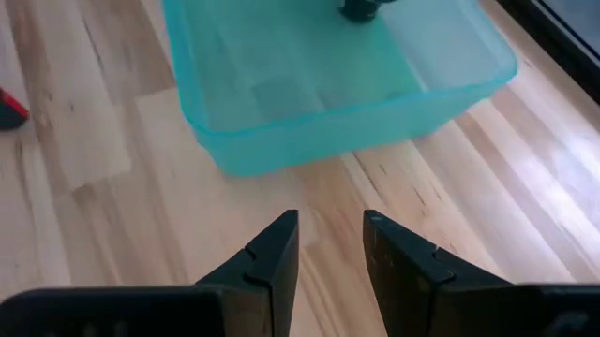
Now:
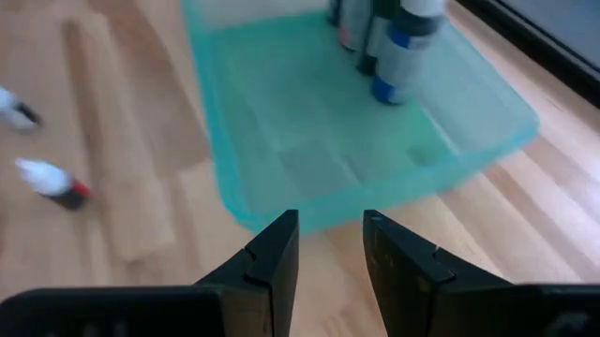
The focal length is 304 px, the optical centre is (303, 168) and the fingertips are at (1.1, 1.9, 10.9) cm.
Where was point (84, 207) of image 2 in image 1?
[20, 125]
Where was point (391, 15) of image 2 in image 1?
out of view
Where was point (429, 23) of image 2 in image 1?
out of view
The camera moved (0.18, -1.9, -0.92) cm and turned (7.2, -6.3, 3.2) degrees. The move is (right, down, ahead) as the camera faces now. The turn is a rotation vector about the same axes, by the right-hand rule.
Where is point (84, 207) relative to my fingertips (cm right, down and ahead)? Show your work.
Same point in image 1: (20, 125)
Lens distortion: small
With the camera's turn undone = (20, 125) rotated by (-7.2, 6.3, -3.2) degrees = (78, 179)
Parallax in y = 179 − 207 = -28 px
Pixels from centre = 179 − 168 = 11 px
Depth = (focal length × move down − pixels from centre × move ahead) / parallax = (304 × (-1.9) − 11 × (-0.92)) / (-28) = (-577.6 − (-10.12)) / (-28) = -567.48 / (-28) = 20.3 cm
Right of the camera ≈ -14.8 cm
Down from the camera ≈ 2.6 cm
From the fingertips = (right, down, depth) − fingertips = (-14.8, 2.6, 20.3) − (1.1, 1.9, 10.9) = (-15.9, 0.7, 9.4) cm
Between the fingers? no
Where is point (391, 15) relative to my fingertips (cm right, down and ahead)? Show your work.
Same point in image 1: out of view, so can't triangulate
Depth ≈ 22.5 cm
Right of the camera ≈ 6.6 cm
Down from the camera ≈ -11.5 cm
From the fingertips = (right, down, depth) − fingertips = (6.6, -11.5, 22.5) − (1.1, 1.9, 10.9) = (5.5, -13.4, 11.6) cm
Between the fingers? no
